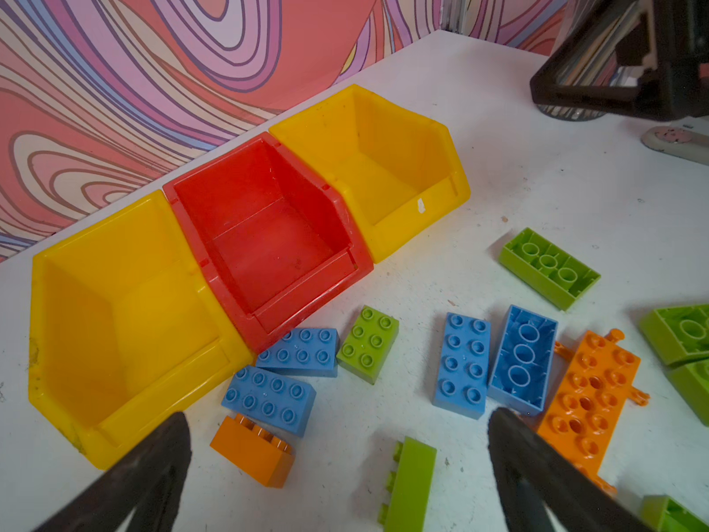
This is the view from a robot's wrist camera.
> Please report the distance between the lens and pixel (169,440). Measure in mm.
85
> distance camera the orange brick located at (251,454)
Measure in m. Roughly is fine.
0.19
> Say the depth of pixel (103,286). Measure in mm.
291
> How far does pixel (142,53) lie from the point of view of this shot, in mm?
376
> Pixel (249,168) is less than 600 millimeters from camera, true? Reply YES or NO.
YES.
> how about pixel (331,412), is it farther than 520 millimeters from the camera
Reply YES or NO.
NO.
